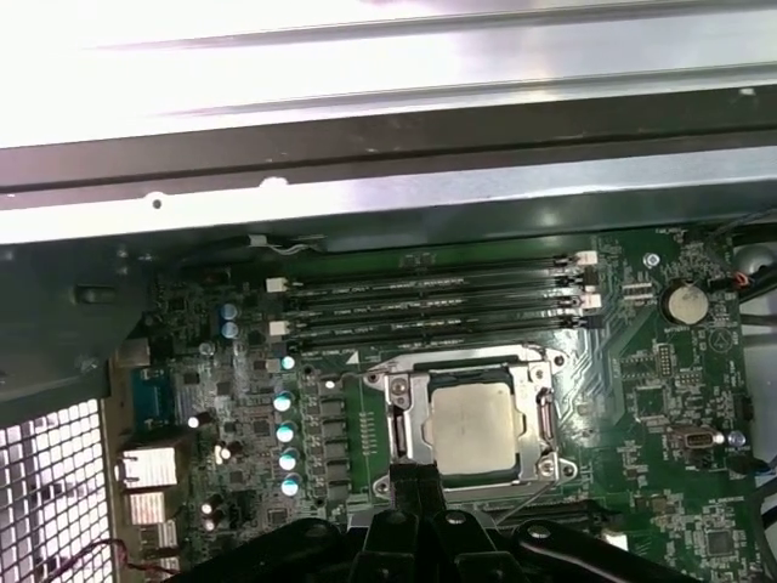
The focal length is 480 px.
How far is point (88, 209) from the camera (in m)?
0.09
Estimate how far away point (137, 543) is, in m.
0.22
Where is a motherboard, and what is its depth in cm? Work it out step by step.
Location: (565, 371)
Edges: (137, 428), (749, 402)
Apparent size = √((749 − 137)² + (428 − 402)²) = 613 px
Real size ≈ 30.2 cm
Distance = focal length × real size / apparent size = 480 × 30.2 / 613 = 23.6 cm
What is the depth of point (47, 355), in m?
0.15
